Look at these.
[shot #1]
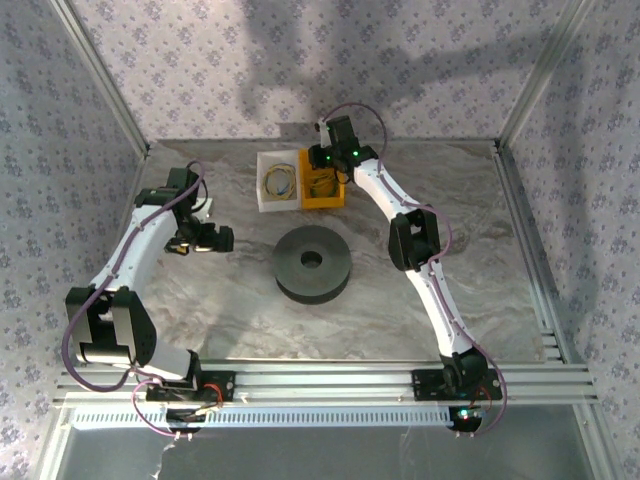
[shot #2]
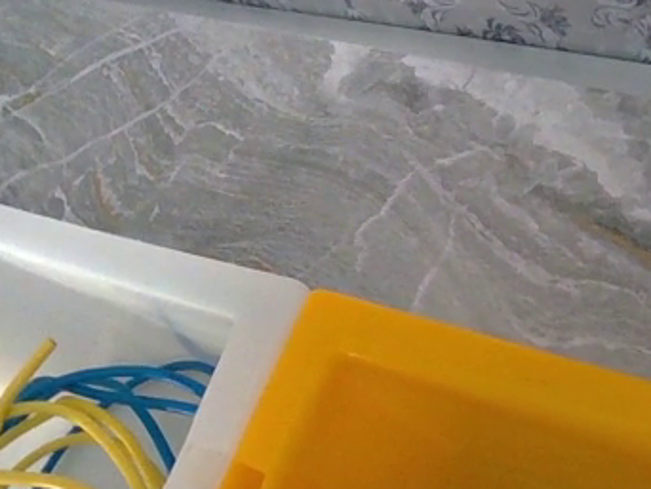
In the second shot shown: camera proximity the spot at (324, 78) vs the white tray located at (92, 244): white tray located at (92, 244)
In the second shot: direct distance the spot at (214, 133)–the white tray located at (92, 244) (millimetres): 121
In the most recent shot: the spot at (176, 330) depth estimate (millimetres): 164
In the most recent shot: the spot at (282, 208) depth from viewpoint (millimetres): 244
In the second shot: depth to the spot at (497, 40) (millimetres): 262
